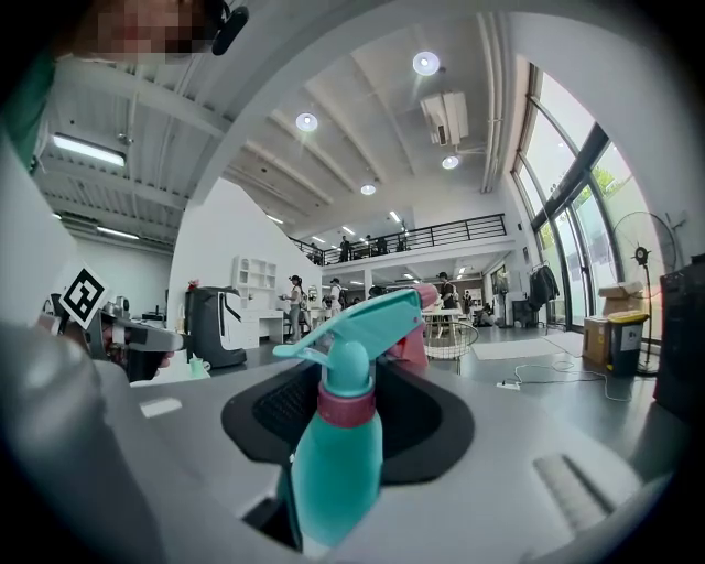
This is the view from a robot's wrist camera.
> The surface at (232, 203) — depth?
10.5 ft.
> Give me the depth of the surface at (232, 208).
10.5 ft.
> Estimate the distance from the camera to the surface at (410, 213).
21.6 ft.
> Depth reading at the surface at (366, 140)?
15.1 ft.
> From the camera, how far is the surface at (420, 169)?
17.9 ft.
